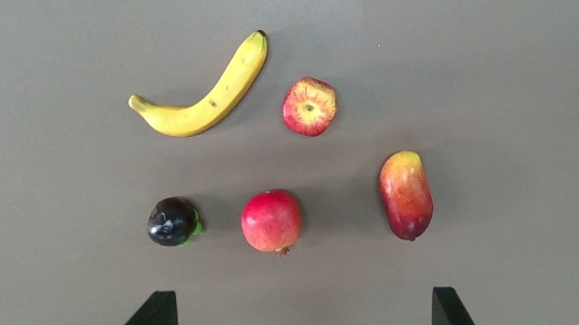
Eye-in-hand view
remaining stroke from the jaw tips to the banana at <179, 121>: 15.0 in
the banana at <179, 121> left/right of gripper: Left
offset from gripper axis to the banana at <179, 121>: Left: 7.3 in, up: 1.8 in
